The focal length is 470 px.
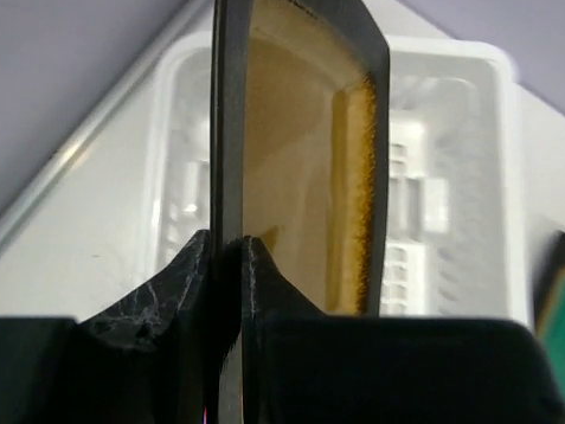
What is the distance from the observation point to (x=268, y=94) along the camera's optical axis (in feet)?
0.54

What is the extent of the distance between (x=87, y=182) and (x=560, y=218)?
1.791ft

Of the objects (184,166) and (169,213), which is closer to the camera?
(169,213)

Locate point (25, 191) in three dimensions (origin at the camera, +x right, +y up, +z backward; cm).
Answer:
(-29.5, 2.4, -51.0)

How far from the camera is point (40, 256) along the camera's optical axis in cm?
48.6

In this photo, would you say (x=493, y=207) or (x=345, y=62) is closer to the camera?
(x=345, y=62)

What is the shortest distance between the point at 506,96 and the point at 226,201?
37.1 cm

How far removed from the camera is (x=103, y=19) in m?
0.45

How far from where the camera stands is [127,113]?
52.2 cm

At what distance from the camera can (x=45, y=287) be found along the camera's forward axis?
0.48 m

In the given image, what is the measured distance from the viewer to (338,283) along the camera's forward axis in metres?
0.25

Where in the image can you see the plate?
[301,140]

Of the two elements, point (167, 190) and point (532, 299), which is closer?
point (167, 190)

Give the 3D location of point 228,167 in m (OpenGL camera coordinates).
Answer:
(-0.015, 0.012, -0.123)

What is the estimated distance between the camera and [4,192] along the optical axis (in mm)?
485

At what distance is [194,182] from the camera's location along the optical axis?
1.567ft

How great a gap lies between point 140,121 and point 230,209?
437mm

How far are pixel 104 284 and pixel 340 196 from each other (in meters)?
0.34

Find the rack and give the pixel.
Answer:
[437, 211]
